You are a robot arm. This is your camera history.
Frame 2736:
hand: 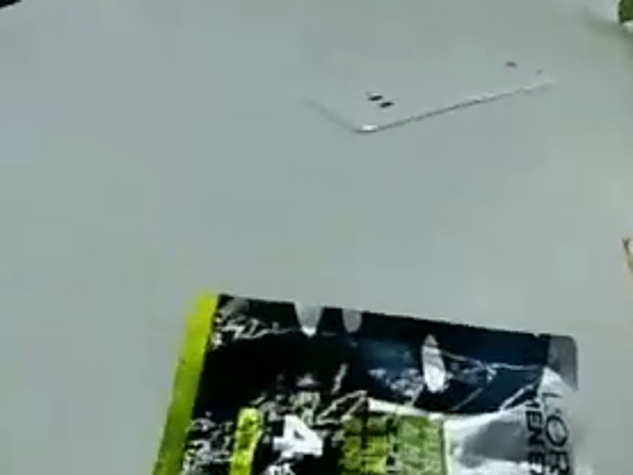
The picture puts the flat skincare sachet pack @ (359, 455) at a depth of 14.1 cm.
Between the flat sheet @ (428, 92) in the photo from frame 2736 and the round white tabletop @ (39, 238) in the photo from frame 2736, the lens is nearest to the round white tabletop.
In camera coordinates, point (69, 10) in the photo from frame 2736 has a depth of 51.0 cm.
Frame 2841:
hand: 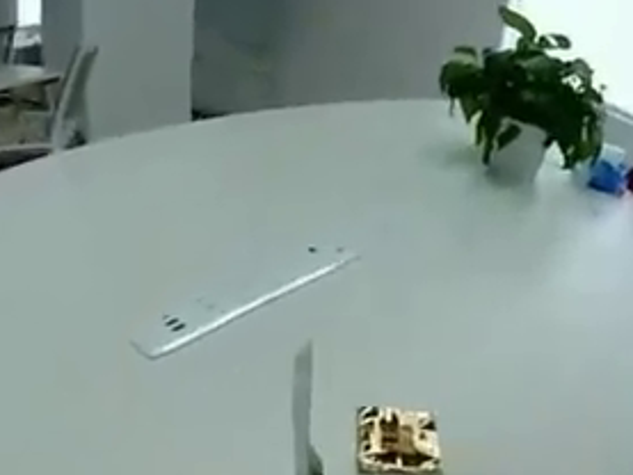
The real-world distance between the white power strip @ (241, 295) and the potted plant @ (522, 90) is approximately 69.9 cm.
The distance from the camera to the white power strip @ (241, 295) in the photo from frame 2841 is 48.1 cm.
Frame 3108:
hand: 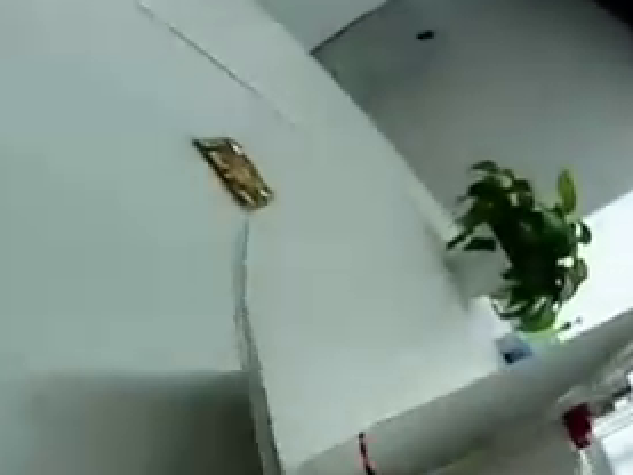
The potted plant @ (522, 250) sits 95.0 cm from the camera.
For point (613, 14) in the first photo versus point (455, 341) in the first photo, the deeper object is point (613, 14) in the first photo.
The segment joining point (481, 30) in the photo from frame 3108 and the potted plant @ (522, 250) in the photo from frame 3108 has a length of 276.2 cm.
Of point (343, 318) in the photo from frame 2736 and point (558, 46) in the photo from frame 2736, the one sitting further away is point (558, 46) in the photo from frame 2736.
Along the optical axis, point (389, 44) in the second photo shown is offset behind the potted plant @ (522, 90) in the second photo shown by 178.6 cm.
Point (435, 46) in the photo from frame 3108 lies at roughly 325.7 cm from the camera.
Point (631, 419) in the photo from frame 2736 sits 17.3 cm from the camera.
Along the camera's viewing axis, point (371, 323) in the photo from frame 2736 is 17.9 cm out.
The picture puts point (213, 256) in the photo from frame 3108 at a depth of 25.8 cm.
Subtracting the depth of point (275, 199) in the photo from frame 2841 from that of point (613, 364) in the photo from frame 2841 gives -24.1 cm.
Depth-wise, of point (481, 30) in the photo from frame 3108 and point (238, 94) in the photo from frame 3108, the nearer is point (238, 94) in the photo from frame 3108.
